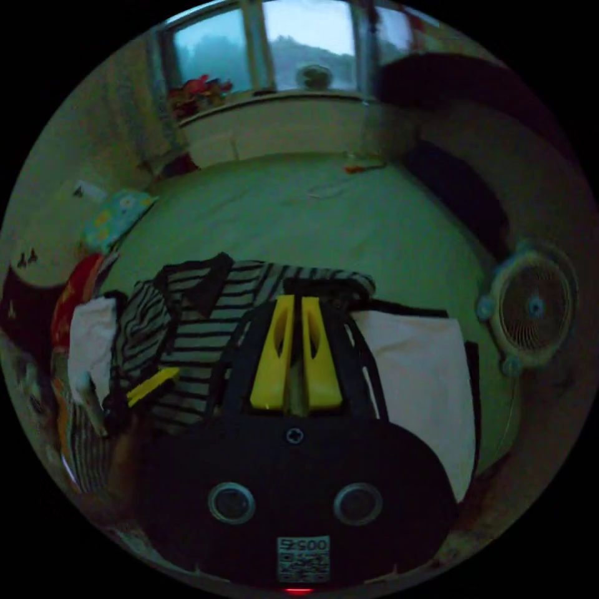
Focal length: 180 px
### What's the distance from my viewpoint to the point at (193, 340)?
37.0 cm

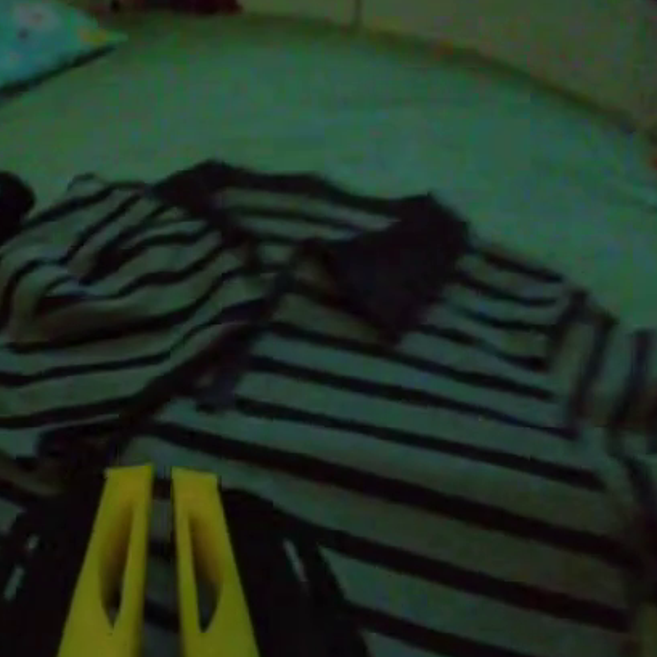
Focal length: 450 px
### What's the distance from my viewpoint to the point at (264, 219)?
41.3 cm

